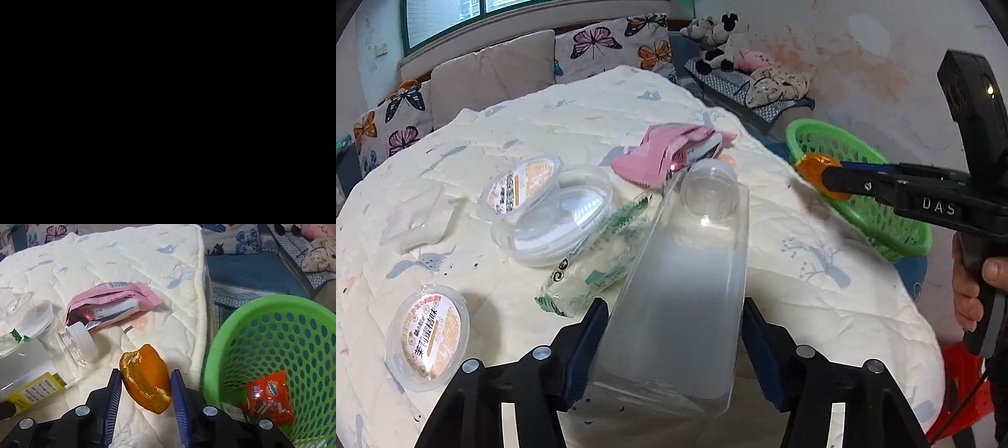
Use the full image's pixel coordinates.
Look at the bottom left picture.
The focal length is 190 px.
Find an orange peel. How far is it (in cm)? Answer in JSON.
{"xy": [146, 383], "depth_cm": 12.2}
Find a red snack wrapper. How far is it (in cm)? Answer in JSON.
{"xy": [270, 399], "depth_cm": 27.5}
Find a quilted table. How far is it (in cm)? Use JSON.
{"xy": [95, 273], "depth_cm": 33.4}
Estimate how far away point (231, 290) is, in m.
0.732
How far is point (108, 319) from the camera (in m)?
0.218
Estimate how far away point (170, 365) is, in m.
0.178
